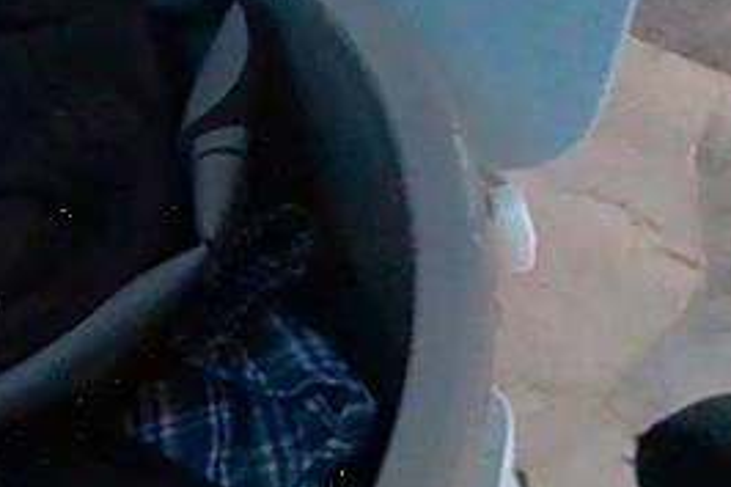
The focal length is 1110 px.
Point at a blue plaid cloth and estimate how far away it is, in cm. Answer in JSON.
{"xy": [267, 414], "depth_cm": 27.7}
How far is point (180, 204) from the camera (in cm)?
25.3
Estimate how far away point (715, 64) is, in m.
0.931
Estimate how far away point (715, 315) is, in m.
0.830
